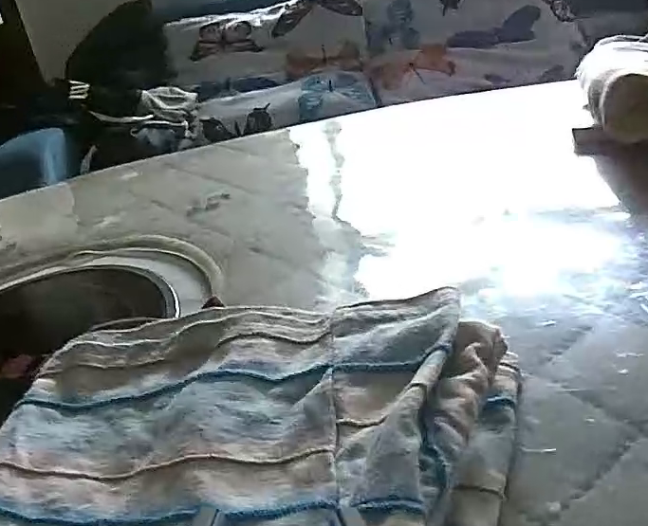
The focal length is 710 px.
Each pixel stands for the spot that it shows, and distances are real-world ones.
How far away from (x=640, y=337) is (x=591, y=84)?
25.8cm

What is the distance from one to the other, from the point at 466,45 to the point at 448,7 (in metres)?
0.12

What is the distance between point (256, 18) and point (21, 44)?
0.91m

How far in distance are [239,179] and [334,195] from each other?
0.365 feet

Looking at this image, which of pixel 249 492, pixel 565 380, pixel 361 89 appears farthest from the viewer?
pixel 361 89

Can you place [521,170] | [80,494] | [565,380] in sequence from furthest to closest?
[521,170] → [565,380] → [80,494]

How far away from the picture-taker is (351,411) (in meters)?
0.22

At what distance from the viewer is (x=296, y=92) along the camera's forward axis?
6.029ft

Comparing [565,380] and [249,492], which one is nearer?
[249,492]

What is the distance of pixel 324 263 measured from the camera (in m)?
0.39

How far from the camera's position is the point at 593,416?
0.793ft

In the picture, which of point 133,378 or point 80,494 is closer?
point 80,494

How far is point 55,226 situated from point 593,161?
1.419ft

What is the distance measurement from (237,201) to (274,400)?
29.3cm

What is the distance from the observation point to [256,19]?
6.333ft

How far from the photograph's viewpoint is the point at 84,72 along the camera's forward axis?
2045 mm

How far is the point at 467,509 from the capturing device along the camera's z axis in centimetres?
20.5

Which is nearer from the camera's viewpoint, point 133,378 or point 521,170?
point 133,378

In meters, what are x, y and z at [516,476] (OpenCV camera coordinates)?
(0.066, 0.071, 0.225)

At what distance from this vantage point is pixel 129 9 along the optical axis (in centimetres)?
200.0

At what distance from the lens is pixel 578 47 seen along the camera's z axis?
1802 millimetres

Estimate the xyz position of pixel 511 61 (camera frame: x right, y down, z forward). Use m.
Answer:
(0.507, -0.552, 1.810)

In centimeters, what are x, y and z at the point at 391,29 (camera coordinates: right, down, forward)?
(19.0, -64.6, 187.1)
